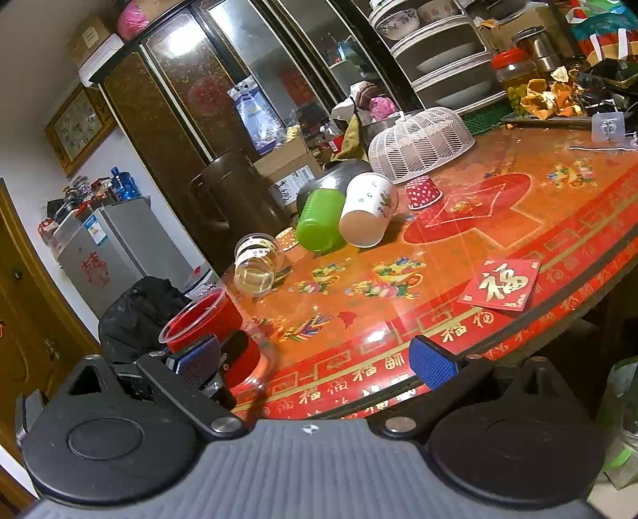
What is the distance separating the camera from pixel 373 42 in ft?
3.533

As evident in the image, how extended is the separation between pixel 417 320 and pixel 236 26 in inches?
60.76

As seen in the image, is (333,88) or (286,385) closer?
(286,385)

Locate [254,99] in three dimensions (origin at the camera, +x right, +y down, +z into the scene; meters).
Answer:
(-0.272, -0.751, 1.163)

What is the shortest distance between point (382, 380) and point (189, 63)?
155.0 centimetres

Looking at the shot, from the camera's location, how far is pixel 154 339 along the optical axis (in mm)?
1121

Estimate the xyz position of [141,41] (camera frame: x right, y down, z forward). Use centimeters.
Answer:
(-91.0, -118.2, 101.3)

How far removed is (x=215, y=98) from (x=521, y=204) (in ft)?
4.481

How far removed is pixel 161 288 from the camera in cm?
118.0

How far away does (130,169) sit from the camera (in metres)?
1.733

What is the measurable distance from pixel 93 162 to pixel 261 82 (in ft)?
5.065

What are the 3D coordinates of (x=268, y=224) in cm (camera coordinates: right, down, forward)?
(-12.2, -10.9, 75.9)

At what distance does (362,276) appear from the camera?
301 mm

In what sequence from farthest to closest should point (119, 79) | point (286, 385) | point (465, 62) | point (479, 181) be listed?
1. point (119, 79)
2. point (465, 62)
3. point (479, 181)
4. point (286, 385)

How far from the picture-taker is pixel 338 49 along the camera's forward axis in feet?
3.648

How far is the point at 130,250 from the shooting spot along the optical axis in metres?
1.396

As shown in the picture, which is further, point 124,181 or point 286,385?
point 124,181

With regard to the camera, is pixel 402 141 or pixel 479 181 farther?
pixel 402 141

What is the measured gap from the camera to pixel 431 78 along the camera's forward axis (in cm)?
53.0

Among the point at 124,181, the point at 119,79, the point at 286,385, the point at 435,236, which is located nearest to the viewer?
the point at 286,385

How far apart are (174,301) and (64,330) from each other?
0.872 meters

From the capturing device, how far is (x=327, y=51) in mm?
1117

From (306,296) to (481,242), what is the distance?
0.194 meters
